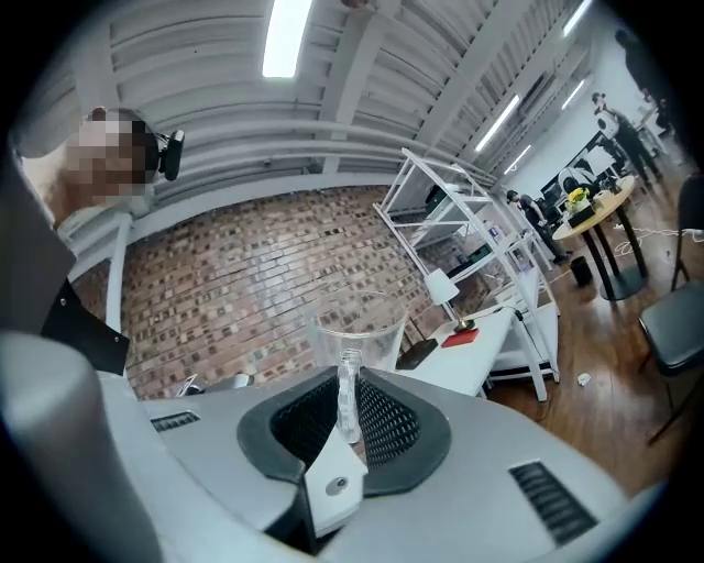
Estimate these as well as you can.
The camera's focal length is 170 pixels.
Is it more than 0.8 m from the camera to the surface at (411, 290)?
(a) No
(b) Yes
b
Depth reading at the surface at (375, 214)?
(a) 3.07 m
(b) 0.84 m
(c) 1.60 m
(d) 0.44 m
c
How far away does the surface at (406, 334) sit from the point where this was shot?
(a) 1.59 m
(b) 1.12 m
b
Next, the distance between the surface at (382, 275) and the surface at (406, 334).
(a) 0.29 m
(b) 0.48 m
b
Quick one: depth of the surface at (382, 275)?
(a) 0.66 m
(b) 0.34 m
(c) 0.17 m
(d) 1.29 m
d
What's the distance from my viewpoint to the surface at (297, 164)?
(a) 1.77 m
(b) 1.10 m
a
Distance of the surface at (469, 250) relative to the surface at (450, 348)?
(a) 5.59 m
(b) 3.09 m
(c) 1.71 m
c
